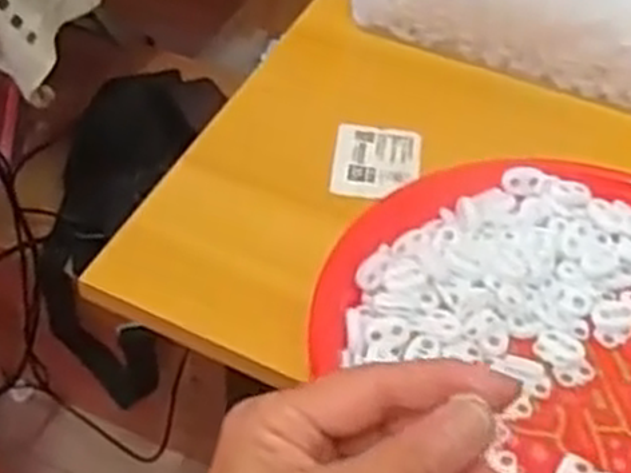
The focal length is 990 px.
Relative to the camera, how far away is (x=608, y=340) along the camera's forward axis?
49.8 centimetres

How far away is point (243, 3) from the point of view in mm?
1256

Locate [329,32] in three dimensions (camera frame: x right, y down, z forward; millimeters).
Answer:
(9, -137, 653)

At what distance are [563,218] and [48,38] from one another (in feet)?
1.327

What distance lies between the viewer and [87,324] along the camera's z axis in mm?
898

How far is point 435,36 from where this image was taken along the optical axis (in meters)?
0.642

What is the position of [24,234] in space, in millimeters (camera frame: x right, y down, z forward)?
(-250, -2, 833)

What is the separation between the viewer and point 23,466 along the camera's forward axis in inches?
38.07

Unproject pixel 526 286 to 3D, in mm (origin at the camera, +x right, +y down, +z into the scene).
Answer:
(101, 22, 502)

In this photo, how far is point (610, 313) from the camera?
0.503 m

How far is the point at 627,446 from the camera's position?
462mm

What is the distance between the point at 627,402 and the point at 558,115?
0.245m

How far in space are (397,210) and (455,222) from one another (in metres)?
0.030

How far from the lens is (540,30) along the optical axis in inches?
23.50

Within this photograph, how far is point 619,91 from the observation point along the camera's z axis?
1.976 feet

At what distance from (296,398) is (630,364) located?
0.731 feet
